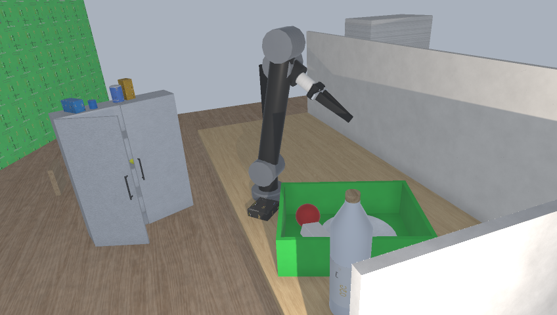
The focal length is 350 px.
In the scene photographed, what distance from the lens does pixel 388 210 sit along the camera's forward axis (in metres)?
1.16

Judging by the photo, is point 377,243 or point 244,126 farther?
point 244,126

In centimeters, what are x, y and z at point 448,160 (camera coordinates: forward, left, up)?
(118.9, -58.0, -1.0)

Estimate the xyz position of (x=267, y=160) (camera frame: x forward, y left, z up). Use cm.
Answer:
(121.3, 4.0, -1.0)

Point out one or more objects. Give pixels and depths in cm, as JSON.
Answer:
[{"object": "bottle", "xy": [347, 249], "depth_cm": 71.0}, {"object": "box", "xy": [263, 209], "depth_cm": 118.0}]

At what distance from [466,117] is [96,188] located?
2.13 metres

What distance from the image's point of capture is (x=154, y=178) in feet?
8.44

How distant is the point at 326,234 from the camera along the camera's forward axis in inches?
39.00

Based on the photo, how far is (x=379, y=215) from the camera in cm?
115.7

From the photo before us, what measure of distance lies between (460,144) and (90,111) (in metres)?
2.06

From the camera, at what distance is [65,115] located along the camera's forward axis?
2122 millimetres

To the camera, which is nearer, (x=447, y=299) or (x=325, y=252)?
(x=447, y=299)

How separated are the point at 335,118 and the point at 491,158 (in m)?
0.96

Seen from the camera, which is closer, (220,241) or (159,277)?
(159,277)

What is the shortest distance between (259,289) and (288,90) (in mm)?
1327

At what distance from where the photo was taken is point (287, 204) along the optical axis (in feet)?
3.85

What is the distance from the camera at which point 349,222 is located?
699mm

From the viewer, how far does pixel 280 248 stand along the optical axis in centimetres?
89.1
